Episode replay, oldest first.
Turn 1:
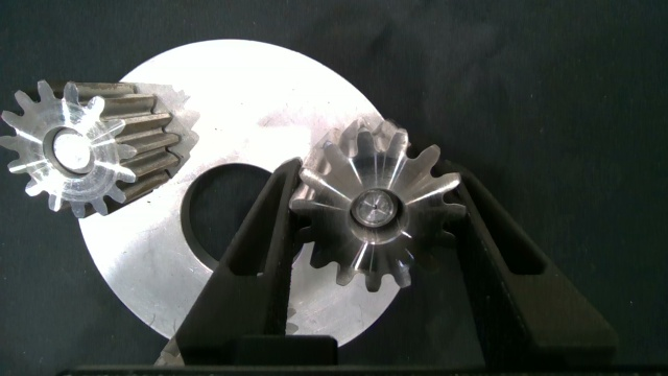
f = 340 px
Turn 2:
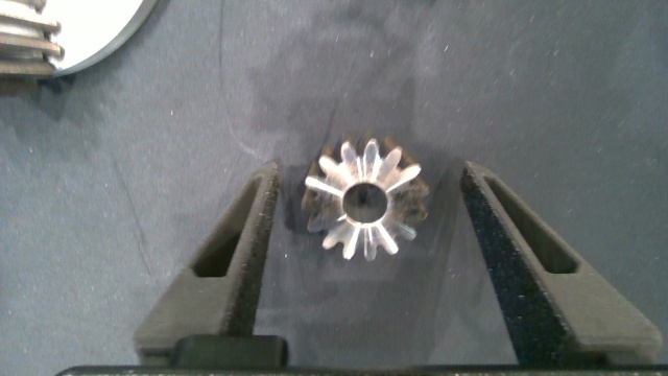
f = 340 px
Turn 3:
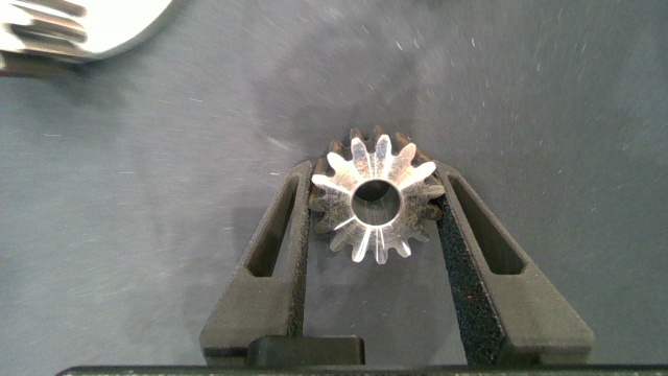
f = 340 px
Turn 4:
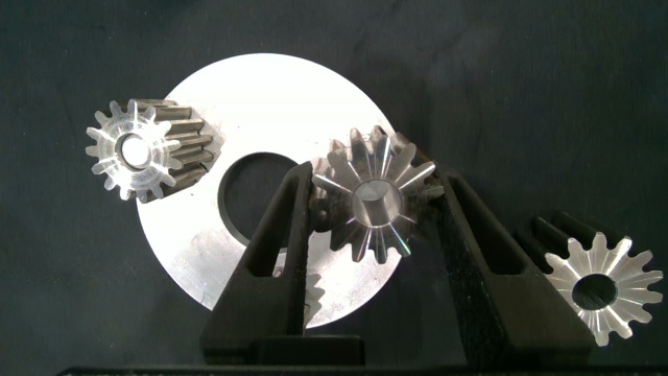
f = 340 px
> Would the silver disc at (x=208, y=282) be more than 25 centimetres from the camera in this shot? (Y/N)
N
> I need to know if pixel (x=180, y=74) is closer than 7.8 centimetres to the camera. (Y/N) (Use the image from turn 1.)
N
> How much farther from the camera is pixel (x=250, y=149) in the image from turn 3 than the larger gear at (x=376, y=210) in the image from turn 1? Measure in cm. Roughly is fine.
4 centimetres
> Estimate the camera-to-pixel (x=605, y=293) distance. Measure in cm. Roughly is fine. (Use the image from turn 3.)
around 14 centimetres
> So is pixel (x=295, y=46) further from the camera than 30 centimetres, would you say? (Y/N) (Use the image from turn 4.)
N
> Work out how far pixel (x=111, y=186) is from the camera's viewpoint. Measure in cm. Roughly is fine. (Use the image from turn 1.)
around 10 centimetres
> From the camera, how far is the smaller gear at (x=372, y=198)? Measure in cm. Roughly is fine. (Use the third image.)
around 12 centimetres
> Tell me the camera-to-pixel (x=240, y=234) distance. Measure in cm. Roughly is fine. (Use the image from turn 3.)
around 14 centimetres
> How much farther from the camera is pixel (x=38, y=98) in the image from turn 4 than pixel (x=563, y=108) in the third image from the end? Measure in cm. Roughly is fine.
5 centimetres
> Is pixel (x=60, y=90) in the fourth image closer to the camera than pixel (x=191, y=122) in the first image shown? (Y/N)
N
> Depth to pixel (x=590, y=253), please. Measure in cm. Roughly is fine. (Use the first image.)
around 14 centimetres
